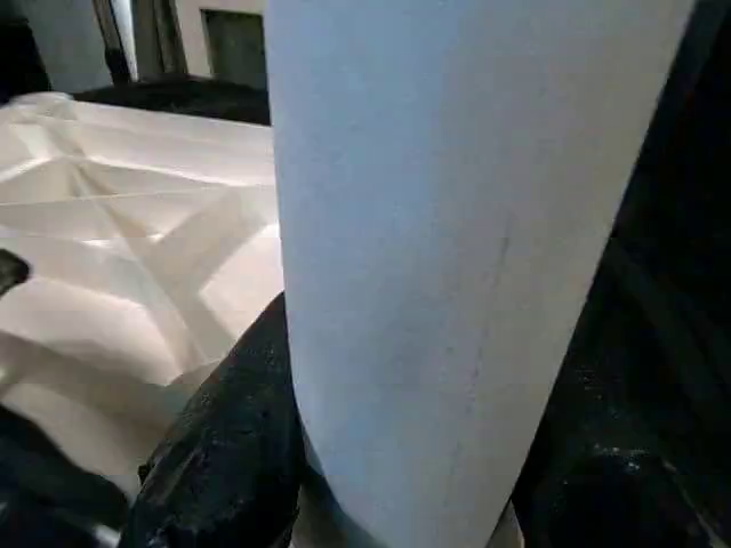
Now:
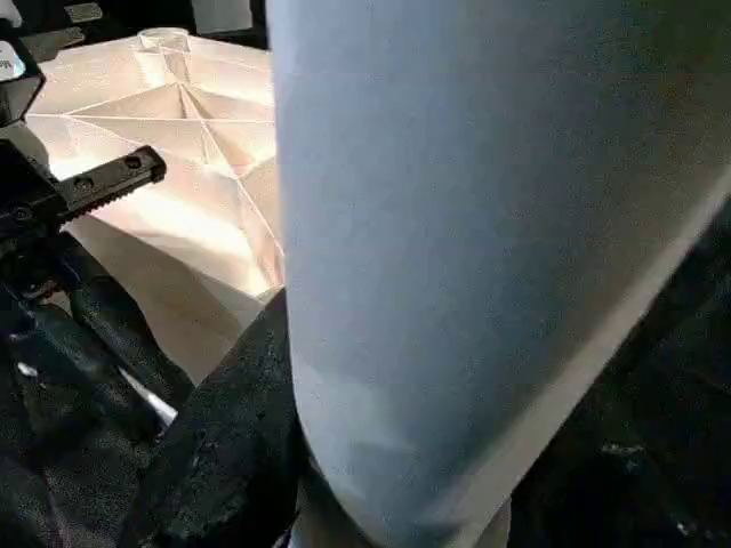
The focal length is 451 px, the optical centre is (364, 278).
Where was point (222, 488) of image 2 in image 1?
on the gripper
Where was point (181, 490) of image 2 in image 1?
on the gripper
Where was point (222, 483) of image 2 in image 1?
on the gripper
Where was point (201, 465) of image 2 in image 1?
on the gripper
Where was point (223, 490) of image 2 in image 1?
on the gripper
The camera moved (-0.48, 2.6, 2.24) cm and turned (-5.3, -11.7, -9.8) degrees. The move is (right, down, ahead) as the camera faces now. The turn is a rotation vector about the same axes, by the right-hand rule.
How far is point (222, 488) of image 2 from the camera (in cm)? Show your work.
In image 1: it moves with the camera, so can't triangulate
Depth ≈ 6.4 cm
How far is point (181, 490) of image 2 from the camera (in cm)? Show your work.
In image 1: it moves with the camera, so can't triangulate
Depth ≈ 6.3 cm
